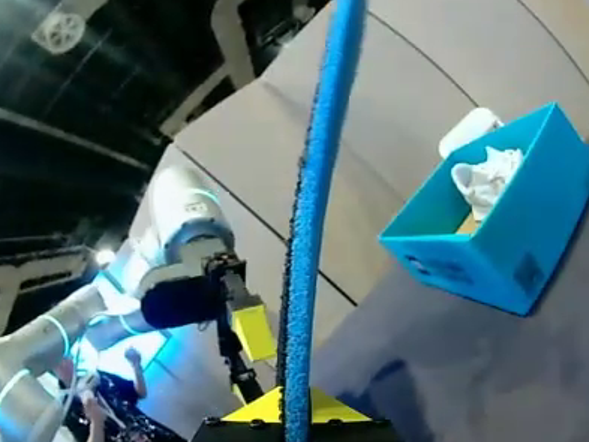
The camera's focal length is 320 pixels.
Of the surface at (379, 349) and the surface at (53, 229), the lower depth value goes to the surface at (379, 349).
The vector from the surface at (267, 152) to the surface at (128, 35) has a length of three hundred forty-six centimetres.
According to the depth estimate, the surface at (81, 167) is four hundred eight centimetres from the camera.
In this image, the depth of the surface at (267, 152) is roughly one hundred seventy-seven centimetres.
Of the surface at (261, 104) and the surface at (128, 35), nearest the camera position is the surface at (261, 104).
